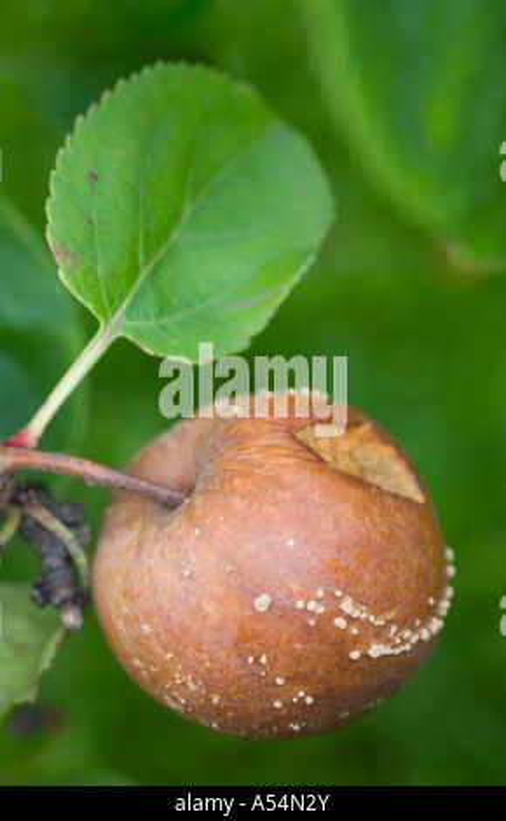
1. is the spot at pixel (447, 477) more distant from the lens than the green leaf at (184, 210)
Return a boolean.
True
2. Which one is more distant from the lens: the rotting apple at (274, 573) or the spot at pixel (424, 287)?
The spot at pixel (424, 287)
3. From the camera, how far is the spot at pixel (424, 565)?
25.3 centimetres
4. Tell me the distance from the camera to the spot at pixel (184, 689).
25.0 centimetres
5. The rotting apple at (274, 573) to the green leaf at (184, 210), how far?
7.4 centimetres
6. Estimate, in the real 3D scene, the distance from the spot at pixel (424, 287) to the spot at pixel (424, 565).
11.6 centimetres
